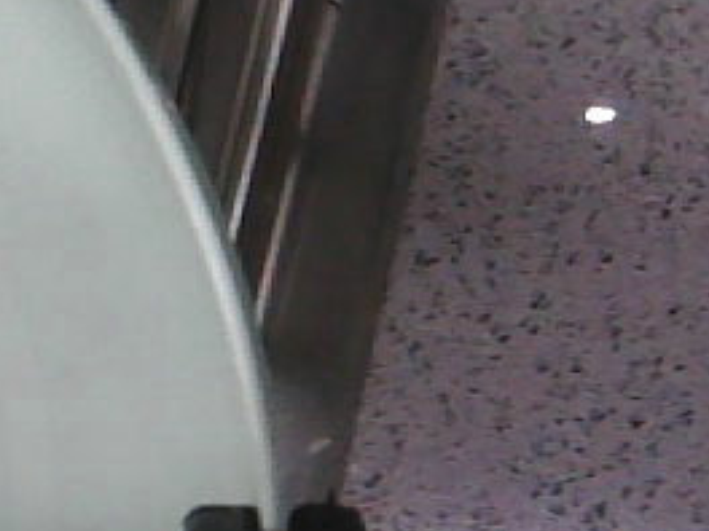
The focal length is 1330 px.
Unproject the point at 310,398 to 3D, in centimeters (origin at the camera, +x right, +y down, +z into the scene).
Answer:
(-0.9, 2.6, 25.4)

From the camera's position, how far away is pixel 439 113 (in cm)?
25.3

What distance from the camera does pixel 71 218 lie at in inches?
5.74

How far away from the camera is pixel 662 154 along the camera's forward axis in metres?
0.26

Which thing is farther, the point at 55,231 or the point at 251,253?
the point at 251,253

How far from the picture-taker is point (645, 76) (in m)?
0.26

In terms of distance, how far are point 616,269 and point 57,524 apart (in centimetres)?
13.8

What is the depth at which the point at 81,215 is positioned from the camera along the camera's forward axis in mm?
145

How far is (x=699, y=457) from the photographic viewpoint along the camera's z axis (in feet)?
0.85

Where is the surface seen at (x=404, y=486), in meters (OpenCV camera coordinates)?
(0.009, 0.042, 0.252)

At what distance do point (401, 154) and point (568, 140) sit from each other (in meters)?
0.03

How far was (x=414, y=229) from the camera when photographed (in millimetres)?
252

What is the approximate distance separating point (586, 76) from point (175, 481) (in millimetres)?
143

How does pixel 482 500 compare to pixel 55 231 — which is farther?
pixel 482 500

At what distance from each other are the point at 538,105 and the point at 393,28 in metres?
0.03

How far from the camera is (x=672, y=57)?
25.9cm

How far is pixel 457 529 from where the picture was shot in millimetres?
253

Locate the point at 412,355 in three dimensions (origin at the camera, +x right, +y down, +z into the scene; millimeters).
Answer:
(11, 17, 252)

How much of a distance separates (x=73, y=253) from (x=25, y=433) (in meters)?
0.02

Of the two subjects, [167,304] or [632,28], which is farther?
[632,28]
